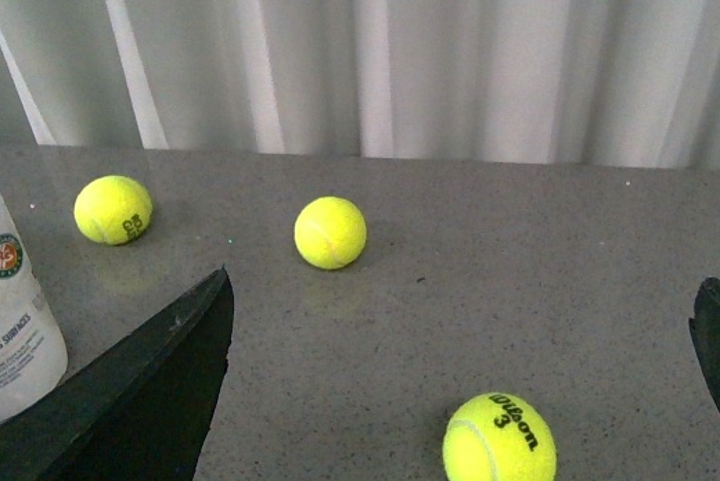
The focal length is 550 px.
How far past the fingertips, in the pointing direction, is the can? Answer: Still 17.9 cm.
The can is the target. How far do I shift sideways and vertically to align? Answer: That's 27.0 cm left and 18.7 cm down.
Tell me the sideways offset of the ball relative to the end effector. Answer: Maybe 4.2 cm right.
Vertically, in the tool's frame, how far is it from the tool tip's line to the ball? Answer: 21.7 cm down in the wrist view.
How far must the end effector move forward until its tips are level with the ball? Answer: Looks like 11.2 cm.
